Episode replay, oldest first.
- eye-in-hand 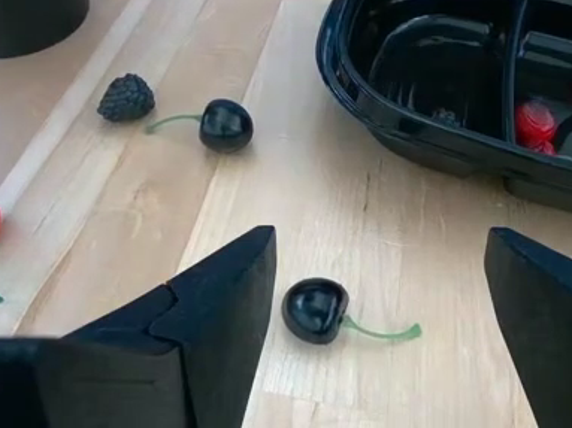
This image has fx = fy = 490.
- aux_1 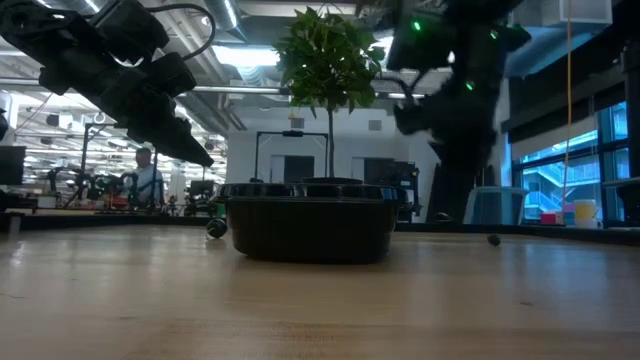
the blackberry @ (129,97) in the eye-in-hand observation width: 26 mm
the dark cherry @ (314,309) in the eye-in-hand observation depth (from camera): 180 mm
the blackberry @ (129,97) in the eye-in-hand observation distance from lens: 238 mm
